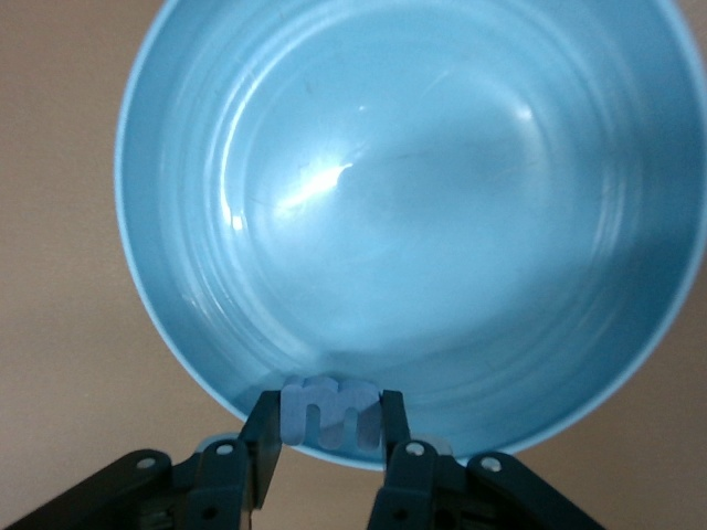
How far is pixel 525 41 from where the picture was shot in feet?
0.475

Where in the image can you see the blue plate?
[442,199]

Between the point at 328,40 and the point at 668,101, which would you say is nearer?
the point at 668,101

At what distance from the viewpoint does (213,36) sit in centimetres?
15.1

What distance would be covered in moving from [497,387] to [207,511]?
0.382 feet

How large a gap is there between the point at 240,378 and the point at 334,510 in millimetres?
83

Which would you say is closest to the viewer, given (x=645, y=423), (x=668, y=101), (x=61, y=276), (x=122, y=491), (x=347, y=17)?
(x=122, y=491)

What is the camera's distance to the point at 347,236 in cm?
16.9

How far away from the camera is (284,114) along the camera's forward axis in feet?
0.535

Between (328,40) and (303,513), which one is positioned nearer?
(328,40)

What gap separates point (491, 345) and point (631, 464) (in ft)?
0.269

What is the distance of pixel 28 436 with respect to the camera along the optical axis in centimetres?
21.5

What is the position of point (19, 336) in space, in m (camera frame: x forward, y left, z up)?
(0.204, 0.163, -0.032)

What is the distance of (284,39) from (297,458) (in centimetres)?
17.7

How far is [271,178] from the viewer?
0.554 feet

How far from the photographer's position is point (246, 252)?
0.175 m

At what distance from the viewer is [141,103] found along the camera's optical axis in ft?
0.493

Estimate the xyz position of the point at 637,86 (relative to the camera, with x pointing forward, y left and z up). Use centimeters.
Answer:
(13.3, -8.8, 5.8)
